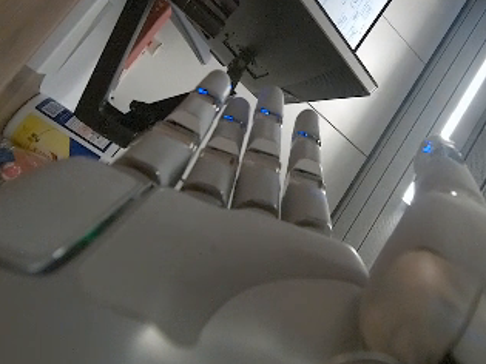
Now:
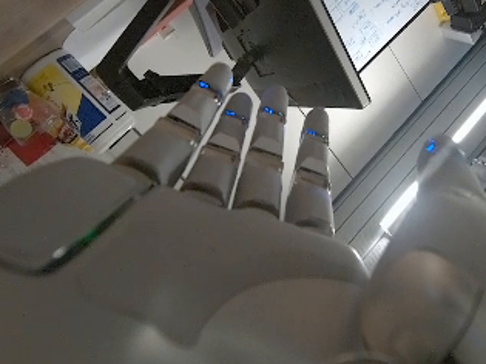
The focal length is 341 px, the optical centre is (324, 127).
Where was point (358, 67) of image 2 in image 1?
[354, 44]
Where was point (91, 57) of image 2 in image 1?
[71, 98]
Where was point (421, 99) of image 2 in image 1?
[424, 63]
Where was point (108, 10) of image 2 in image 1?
[75, 45]
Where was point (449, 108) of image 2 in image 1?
[455, 66]
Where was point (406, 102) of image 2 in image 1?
[409, 69]
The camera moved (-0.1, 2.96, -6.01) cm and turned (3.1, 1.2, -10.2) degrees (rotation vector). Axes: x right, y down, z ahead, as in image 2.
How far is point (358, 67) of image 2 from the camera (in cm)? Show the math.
In image 1: (354, 44)
Lens distortion: small, but non-square pixels can throw off triangulation
Depth ~ 237.8 cm
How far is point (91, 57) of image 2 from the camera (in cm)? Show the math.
In image 1: (71, 98)
Lens distortion: small, but non-square pixels can throw off triangulation
Depth ~ 92.9 cm
